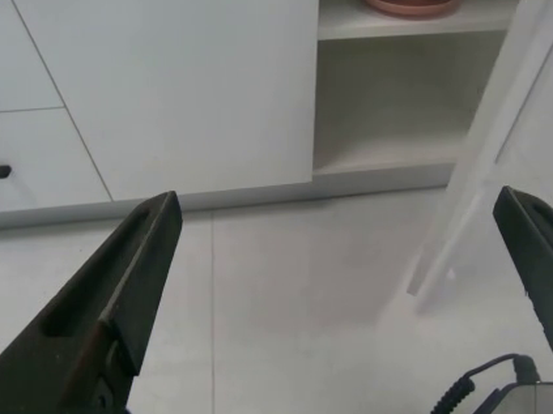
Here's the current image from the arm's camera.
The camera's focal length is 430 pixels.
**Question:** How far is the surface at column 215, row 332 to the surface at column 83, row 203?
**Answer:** Roughly 352 millimetres.

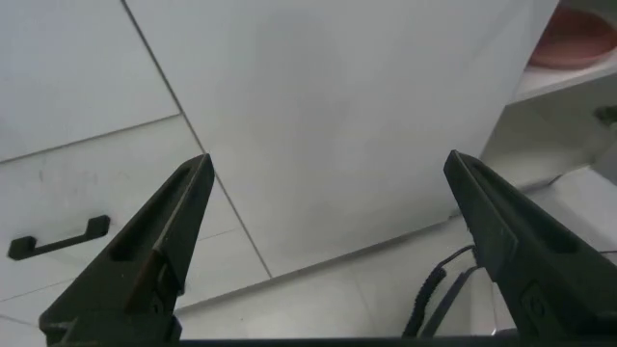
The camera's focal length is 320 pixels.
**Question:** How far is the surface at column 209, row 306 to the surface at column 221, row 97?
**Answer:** Roughly 594 millimetres.

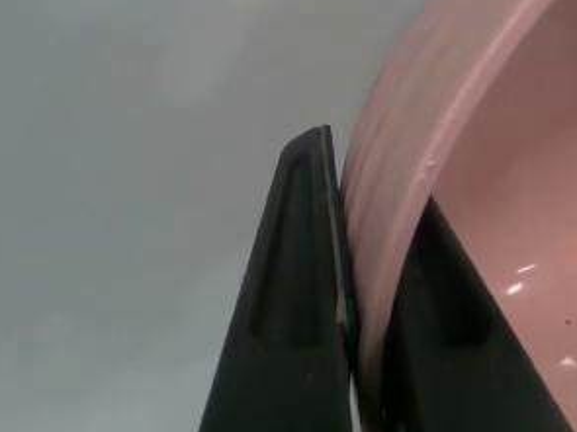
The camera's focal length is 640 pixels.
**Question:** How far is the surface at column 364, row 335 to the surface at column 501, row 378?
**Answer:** Roughly 18 millimetres.

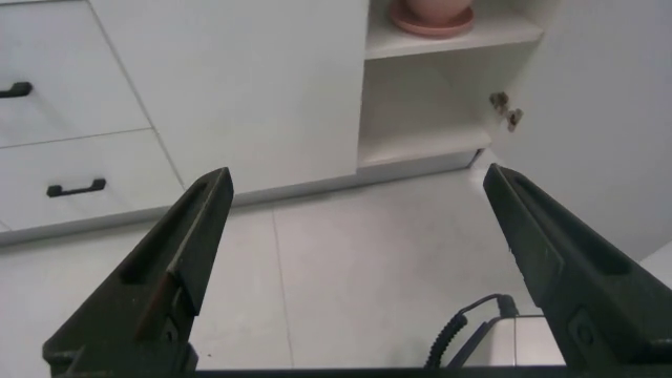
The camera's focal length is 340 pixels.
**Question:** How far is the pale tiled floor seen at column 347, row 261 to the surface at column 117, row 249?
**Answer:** Roughly 556 millimetres.

